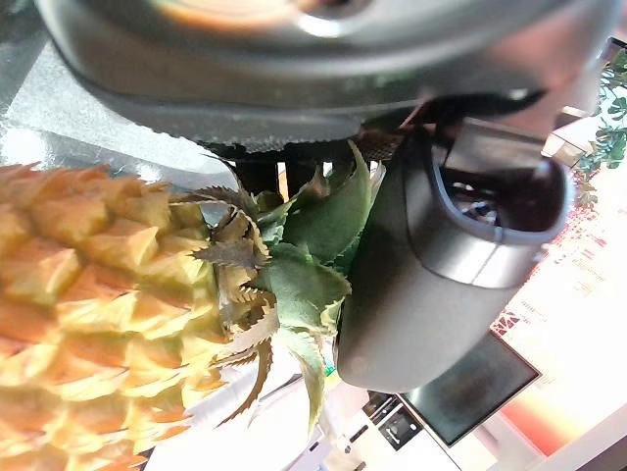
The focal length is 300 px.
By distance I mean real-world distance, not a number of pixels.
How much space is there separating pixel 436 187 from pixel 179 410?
10.2cm

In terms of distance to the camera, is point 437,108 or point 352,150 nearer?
point 437,108

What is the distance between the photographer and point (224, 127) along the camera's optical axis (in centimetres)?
6.3

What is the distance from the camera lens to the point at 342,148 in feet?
0.277

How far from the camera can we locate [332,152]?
86mm

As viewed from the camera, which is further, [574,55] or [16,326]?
[16,326]

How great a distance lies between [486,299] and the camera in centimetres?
6.2

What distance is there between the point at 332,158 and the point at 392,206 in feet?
0.116

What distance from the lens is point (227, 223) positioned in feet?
0.306

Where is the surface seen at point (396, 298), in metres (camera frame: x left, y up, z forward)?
(-0.016, -0.011, 0.068)

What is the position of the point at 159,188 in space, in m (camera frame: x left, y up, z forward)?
(0.052, 0.019, 0.091)

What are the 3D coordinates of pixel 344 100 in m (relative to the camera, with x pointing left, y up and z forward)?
(-0.003, 0.027, 0.054)

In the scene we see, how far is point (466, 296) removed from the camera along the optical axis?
0.062 meters

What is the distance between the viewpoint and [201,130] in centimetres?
6.4

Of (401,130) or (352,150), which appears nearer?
(401,130)

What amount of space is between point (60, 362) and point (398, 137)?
0.107 m

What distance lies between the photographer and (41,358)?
0.263 feet

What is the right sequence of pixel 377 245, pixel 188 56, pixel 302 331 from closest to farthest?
1. pixel 188 56
2. pixel 377 245
3. pixel 302 331

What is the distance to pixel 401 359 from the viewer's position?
0.078 m

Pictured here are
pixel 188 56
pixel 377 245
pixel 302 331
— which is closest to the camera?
pixel 188 56

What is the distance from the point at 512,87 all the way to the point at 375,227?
34 mm

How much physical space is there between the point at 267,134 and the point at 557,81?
5.5 cm

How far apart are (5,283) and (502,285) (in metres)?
0.125
